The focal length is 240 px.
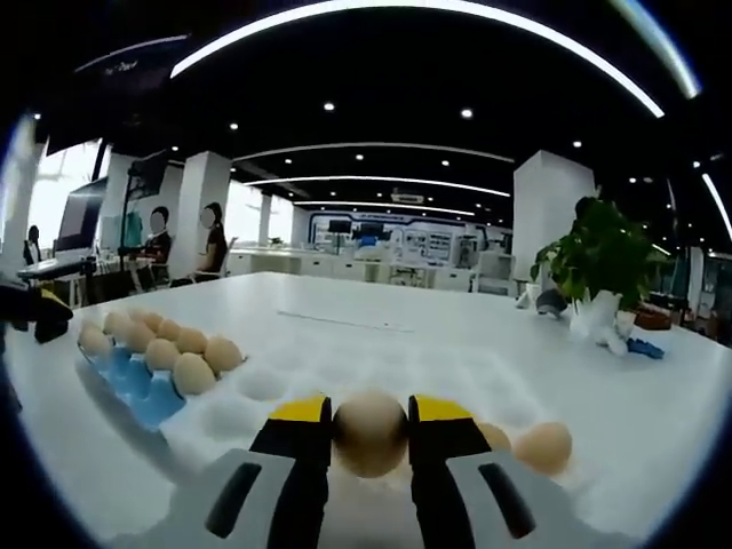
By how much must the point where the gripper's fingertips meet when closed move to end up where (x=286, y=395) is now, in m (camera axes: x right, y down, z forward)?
(-0.079, 0.035, 0.045)

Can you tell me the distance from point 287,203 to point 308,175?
0.933m

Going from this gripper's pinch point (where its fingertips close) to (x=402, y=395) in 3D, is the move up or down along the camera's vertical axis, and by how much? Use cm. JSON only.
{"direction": "down", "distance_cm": 4.2}

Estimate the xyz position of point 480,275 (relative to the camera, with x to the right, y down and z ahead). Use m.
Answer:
(1.371, -0.109, 2.771)

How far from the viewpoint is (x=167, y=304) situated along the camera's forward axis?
435mm

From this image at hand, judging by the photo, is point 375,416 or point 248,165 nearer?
point 375,416

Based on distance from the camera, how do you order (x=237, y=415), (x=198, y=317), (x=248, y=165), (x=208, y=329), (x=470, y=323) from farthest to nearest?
(x=248, y=165) → (x=470, y=323) → (x=198, y=317) → (x=208, y=329) → (x=237, y=415)

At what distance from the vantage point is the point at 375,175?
4.999m

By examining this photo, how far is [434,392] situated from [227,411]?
17.4 centimetres

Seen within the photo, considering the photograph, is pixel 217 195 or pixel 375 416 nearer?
pixel 375 416

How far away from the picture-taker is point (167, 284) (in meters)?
1.938

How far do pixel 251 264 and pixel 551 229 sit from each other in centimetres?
408.4

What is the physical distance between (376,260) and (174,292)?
2606 mm

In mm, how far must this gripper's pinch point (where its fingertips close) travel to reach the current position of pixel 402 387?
92

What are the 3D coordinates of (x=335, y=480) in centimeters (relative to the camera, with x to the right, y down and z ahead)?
(-1.8, 10.5, 9.6)

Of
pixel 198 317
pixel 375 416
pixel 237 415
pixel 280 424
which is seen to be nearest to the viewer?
pixel 280 424

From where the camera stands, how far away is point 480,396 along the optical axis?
0.189 m

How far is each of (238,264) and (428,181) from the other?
13.718ft

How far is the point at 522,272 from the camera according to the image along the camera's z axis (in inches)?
121.51

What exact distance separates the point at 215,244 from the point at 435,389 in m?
2.283

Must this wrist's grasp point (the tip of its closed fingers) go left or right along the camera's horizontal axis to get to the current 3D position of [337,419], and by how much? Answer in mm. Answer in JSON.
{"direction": "left", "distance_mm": 26}

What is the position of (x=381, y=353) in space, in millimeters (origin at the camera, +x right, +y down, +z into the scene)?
(14, 85, 284)

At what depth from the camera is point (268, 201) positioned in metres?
5.432

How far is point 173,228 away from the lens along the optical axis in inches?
145.78

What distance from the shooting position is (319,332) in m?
0.418

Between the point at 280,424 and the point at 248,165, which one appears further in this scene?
the point at 248,165

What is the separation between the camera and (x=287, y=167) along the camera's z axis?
4.957 m
